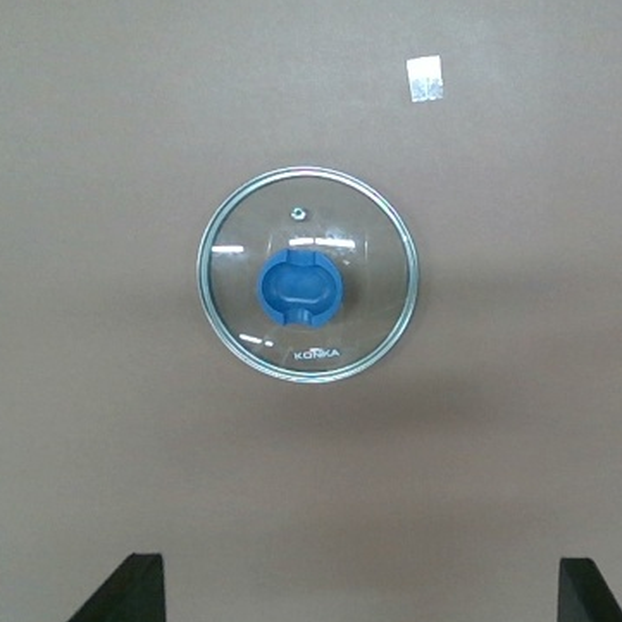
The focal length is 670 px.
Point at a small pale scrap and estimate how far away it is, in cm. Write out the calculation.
Pixel: (426, 80)
Edges: (422, 57), (428, 101)
Apparent size = sqrt((428 - 422)**2 + (101 - 57)**2) = 44 px
Physical size ~ 3.2 cm
Depth = focal length * physical size / apparent size = 670 * 3.2 / 44 = 48.7 cm
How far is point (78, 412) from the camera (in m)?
0.550
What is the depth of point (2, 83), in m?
0.489
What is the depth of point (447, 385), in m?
0.554
